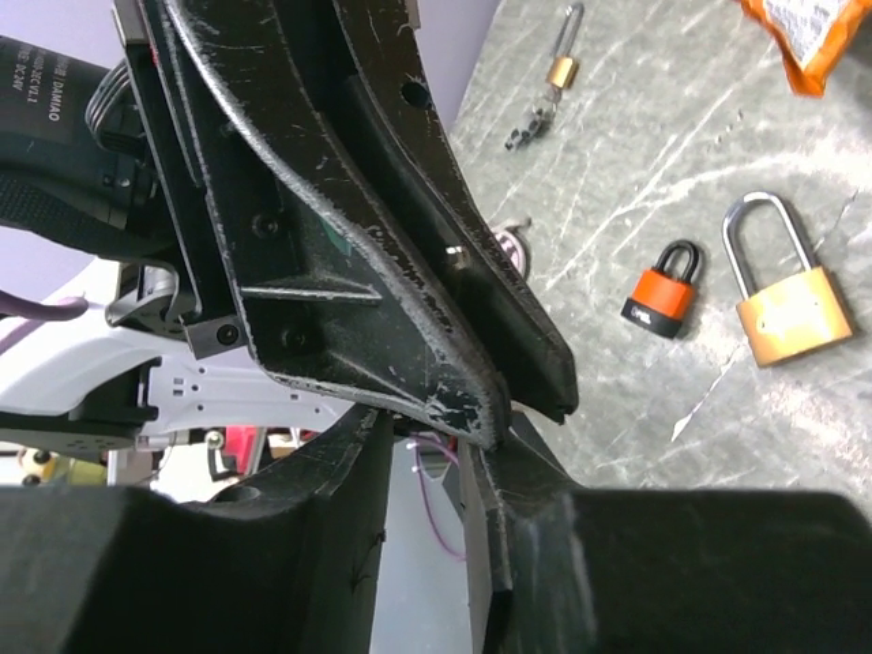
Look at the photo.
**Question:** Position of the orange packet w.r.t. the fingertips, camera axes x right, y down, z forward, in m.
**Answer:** (0.199, -0.173, 0.131)

